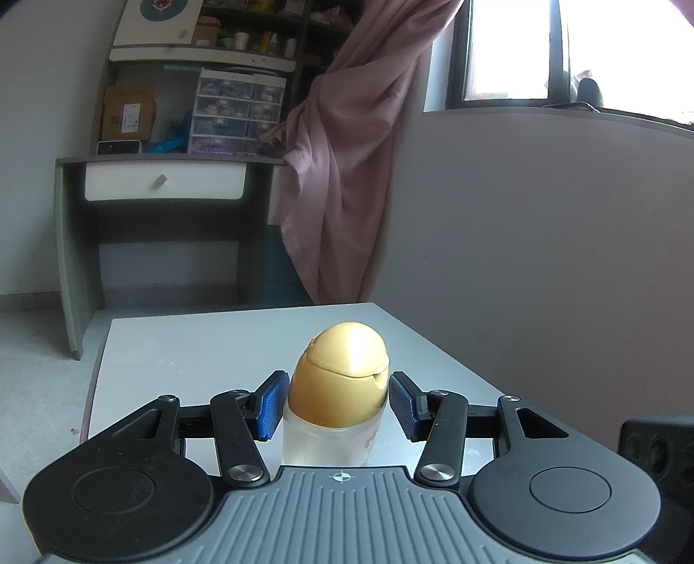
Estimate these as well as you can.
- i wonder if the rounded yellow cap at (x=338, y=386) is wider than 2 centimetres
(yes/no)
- yes
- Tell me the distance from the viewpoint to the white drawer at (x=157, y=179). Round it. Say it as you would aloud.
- ninety-three centimetres
